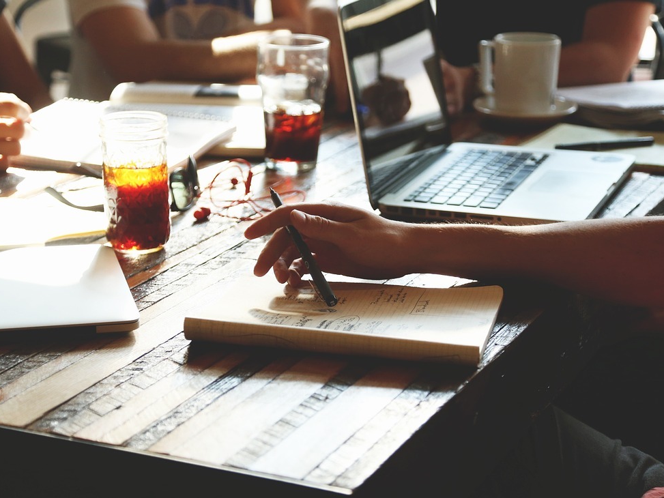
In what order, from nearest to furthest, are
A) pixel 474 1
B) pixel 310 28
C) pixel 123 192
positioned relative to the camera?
pixel 123 192 → pixel 310 28 → pixel 474 1

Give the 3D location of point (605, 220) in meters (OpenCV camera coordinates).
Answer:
(0.33, -0.03, 0.96)

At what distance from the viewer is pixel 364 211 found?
2.93 ft

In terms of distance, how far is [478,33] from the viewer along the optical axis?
7.60ft

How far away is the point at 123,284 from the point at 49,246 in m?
0.17

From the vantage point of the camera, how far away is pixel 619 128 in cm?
159

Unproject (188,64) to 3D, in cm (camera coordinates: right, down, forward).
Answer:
(-36, -46, 201)

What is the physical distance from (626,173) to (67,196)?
0.88 meters

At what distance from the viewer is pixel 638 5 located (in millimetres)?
2095

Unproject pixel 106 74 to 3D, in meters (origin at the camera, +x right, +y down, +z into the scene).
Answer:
(-0.63, -0.49, 2.24)

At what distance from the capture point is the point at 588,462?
1076mm

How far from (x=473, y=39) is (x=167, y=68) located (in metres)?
0.89

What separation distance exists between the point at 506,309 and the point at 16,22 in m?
2.40

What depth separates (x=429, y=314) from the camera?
0.78 m

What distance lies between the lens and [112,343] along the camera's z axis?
0.78 meters

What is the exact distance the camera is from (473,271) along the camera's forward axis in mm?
902

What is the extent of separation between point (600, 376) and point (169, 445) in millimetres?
1035

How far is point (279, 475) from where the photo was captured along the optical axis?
0.56 m

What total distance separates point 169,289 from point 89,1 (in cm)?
161

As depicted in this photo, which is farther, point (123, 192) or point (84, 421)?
point (123, 192)

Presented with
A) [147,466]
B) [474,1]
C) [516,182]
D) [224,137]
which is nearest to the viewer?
[147,466]

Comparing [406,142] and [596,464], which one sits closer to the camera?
[596,464]

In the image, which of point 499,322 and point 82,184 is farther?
point 82,184
